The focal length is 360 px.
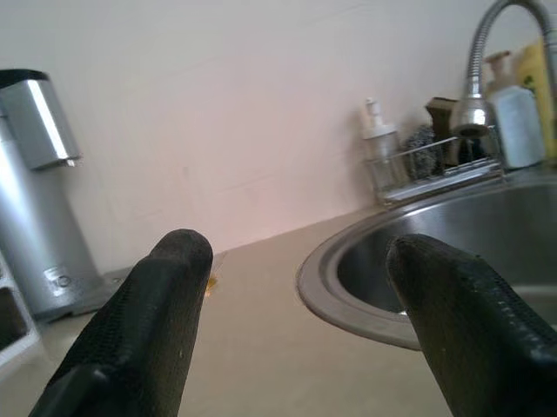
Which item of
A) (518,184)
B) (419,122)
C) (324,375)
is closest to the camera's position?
(324,375)

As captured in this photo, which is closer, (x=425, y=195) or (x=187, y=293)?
(x=187, y=293)

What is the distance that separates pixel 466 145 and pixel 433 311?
55.6 centimetres

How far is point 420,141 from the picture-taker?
556 mm

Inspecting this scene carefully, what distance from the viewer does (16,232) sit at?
52.5 centimetres

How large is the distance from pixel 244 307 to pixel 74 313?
11.99 inches

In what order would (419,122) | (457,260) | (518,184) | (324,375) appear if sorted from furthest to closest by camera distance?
(419,122) > (518,184) > (324,375) > (457,260)

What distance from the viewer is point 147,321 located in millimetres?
61

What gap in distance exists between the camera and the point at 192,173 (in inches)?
24.97

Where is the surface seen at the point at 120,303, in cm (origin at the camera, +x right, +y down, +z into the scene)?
(-2.9, 1.7, 6.5)

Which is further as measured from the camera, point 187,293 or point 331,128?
point 331,128

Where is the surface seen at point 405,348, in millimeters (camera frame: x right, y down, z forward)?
(87, 98, 248)

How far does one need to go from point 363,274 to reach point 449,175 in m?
0.23

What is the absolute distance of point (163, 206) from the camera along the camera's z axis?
647 mm

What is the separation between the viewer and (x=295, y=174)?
63.0 centimetres

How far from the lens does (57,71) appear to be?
60.9 cm

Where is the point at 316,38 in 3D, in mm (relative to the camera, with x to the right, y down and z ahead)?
(60, -282, 587)

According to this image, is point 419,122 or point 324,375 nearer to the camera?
point 324,375

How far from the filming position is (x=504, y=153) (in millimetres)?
568

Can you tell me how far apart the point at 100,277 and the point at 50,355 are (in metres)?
0.23

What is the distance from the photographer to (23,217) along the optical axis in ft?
1.75

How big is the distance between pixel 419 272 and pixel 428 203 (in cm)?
49.4
